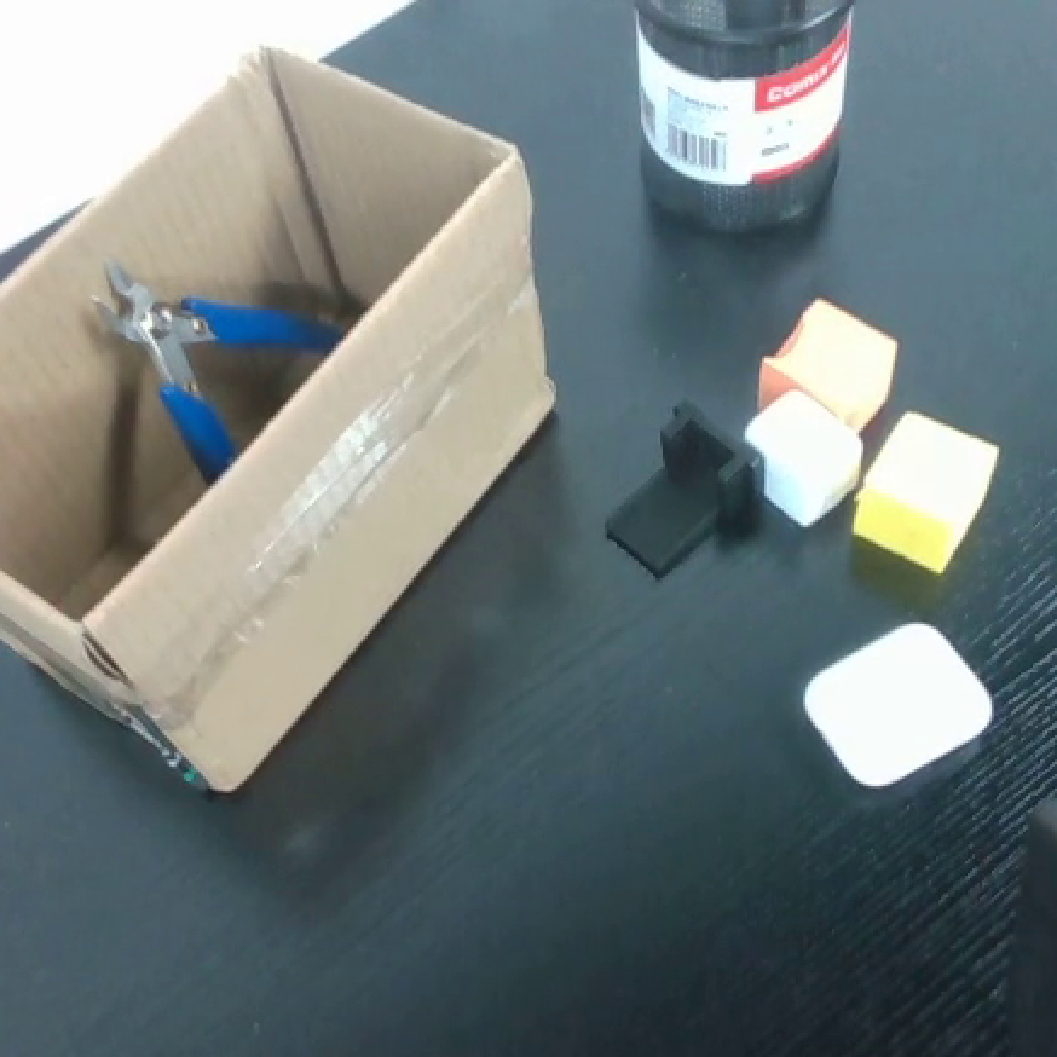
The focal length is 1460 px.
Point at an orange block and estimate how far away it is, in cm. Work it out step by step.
Location: (840, 361)
Opposite edges: (779, 352), (890, 375)
Apparent size = sqrt((890 - 779)^2 + (375 - 352)^2) = 113 px
Actual size: about 4.0 cm
Distance from the camera = focal length * actual size / apparent size = 1460 * 4.0 / 113 = 51.7 cm
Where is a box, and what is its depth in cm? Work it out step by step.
Location: (18, 460)
Opposite edges: (62, 231), (439, 545)
Apparent size = sqrt((439 - 62)^2 + (545 - 231)^2) = 491 px
Actual size: about 16.1 cm
Distance from the camera = focal length * actual size / apparent size = 1460 * 16.1 / 491 = 47.9 cm
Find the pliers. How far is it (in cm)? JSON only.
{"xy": [153, 325], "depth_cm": 48.0}
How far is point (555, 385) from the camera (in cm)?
56.7
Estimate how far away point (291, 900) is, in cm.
47.8
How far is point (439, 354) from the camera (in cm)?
46.6
